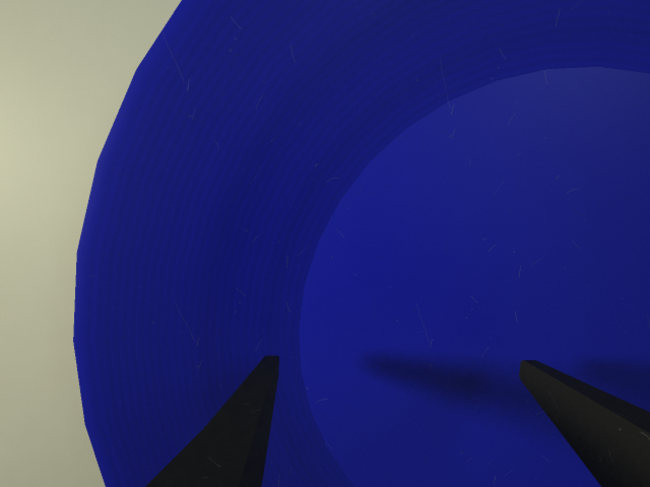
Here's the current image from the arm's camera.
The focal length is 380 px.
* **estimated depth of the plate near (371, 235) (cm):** 11
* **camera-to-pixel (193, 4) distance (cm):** 9
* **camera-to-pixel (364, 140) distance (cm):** 11
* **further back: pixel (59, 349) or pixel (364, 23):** pixel (59, 349)
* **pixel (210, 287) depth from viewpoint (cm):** 11
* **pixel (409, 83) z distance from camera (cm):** 10
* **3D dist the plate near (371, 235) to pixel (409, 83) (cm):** 4
